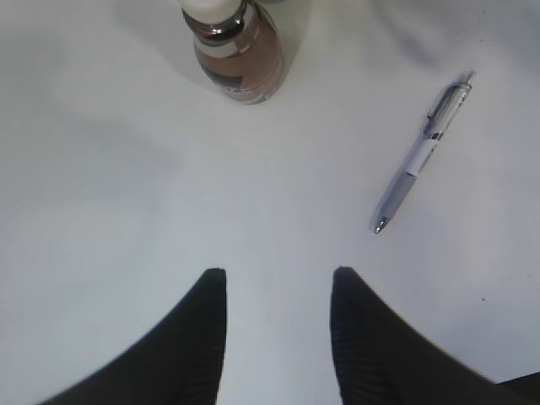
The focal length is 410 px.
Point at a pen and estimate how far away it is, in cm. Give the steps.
Location: (445, 113)
Edges: (375, 227), (467, 74)
Size in the image = √((467 - 375)² + (227 - 74)²) = 179 px
Physical size ≈ 14.4 cm
Distance from the camera = focal length · physical size / size in the image = 410 · 14.4 / 179 = 33.0 cm
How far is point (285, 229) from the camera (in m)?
0.355
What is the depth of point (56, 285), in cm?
37.6
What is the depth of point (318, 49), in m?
0.348
